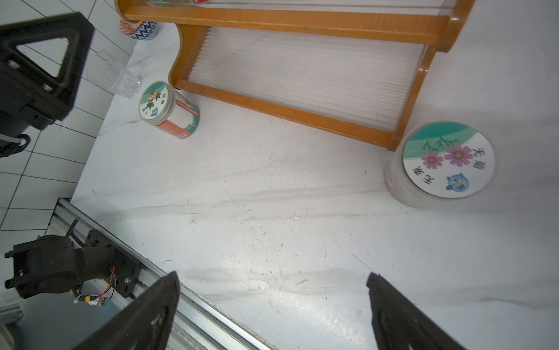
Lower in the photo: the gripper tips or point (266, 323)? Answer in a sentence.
In the photo, point (266, 323) appears lower than the gripper tips.
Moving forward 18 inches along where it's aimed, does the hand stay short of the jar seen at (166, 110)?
no
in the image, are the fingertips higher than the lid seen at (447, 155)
No.
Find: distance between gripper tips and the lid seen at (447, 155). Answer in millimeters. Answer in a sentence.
The lid seen at (447, 155) is located 219 millimeters from the end effector's fingertips.
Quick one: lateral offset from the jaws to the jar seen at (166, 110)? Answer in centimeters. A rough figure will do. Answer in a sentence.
The sideways correction needed to align the end effector with the jar seen at (166, 110) is 21 centimeters to the left.
